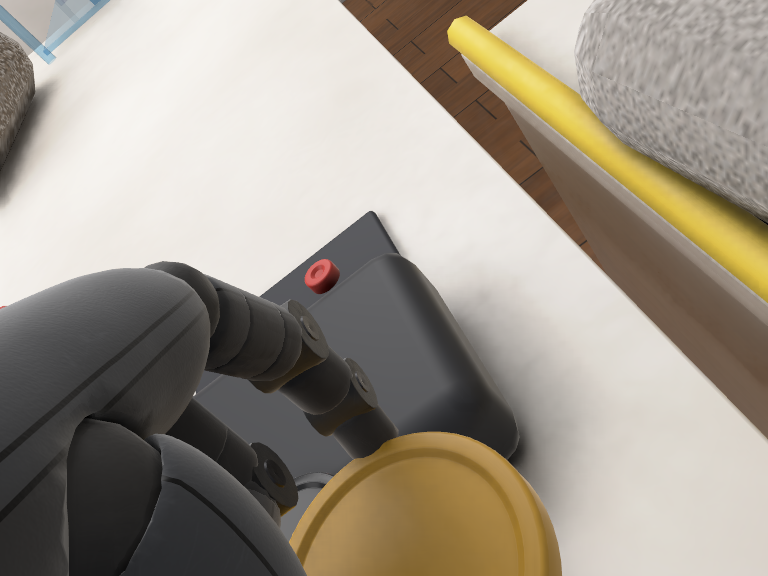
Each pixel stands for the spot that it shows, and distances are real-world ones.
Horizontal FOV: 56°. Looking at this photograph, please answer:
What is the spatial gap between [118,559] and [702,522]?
0.268 metres

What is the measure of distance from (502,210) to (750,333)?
0.179 meters

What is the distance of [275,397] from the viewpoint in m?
0.384

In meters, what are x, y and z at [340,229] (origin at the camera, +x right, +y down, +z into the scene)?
(-0.033, -0.045, 0.556)

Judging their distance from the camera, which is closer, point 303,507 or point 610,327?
point 303,507

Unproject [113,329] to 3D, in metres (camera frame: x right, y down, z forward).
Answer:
(-0.037, 0.006, 0.099)

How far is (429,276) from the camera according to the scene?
46.6 centimetres

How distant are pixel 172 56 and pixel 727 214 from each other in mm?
927

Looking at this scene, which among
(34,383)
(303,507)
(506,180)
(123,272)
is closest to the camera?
(34,383)

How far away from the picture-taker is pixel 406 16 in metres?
2.584

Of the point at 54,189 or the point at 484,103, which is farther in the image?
the point at 484,103

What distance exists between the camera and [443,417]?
1.046 feet

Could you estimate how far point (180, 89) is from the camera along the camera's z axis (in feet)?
3.192

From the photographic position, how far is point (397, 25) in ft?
8.468

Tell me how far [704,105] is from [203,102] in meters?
0.688

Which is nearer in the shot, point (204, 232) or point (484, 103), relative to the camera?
point (204, 232)

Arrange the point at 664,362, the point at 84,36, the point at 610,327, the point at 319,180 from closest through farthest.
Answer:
the point at 664,362, the point at 610,327, the point at 319,180, the point at 84,36

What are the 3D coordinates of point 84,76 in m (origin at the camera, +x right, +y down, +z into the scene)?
(-0.548, -0.387, 1.325)

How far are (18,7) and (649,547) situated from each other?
3.006 meters

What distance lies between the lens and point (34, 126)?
131.1 centimetres

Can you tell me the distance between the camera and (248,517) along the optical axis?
89mm

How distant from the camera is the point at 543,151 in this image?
2.285 feet

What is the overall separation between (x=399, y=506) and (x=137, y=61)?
1.159 metres
